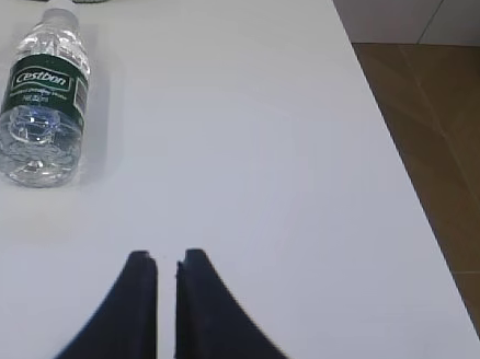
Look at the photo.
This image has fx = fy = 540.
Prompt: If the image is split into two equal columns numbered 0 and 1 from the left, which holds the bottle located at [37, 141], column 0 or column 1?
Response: Column 0

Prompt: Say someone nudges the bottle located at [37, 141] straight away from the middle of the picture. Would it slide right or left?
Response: Left

